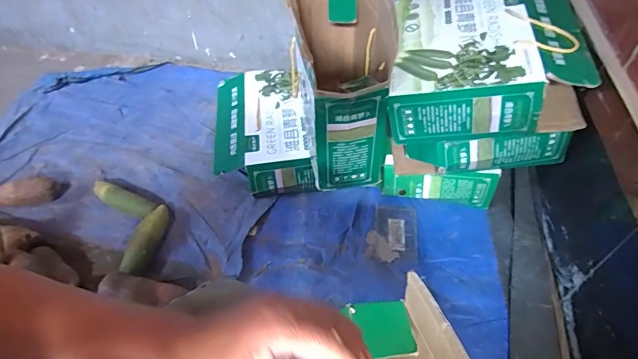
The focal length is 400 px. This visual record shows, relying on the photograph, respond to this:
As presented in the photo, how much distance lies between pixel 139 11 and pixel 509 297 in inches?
51.70

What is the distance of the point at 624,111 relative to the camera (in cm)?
62.4

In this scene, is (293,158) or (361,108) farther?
(293,158)

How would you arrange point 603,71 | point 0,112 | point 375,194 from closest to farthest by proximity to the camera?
point 603,71 < point 375,194 < point 0,112

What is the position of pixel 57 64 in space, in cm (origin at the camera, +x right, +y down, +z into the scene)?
(-87.8, -38.5, 133.3)

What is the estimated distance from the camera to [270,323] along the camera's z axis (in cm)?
24.1

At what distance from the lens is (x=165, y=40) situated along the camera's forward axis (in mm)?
1318

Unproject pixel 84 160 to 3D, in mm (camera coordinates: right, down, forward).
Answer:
(-638, -50, 1081)

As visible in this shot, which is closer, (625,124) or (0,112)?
(625,124)

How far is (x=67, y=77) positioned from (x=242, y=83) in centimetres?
62.9

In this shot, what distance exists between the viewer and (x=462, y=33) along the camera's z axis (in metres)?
0.784

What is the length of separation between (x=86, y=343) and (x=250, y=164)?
2.242ft

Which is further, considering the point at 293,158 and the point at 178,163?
the point at 178,163

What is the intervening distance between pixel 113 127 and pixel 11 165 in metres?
0.267

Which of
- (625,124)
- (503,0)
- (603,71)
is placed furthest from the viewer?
(503,0)

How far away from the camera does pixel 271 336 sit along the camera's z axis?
23.6 cm

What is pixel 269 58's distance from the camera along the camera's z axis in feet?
4.260

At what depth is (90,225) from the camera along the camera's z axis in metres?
0.955

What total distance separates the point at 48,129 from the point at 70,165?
0.166m

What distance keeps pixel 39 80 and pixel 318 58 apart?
3.052ft

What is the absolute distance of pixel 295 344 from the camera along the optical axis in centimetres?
23.6

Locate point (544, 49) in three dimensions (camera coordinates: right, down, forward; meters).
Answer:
(0.398, -0.228, 0.700)

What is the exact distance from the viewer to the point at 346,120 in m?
0.704
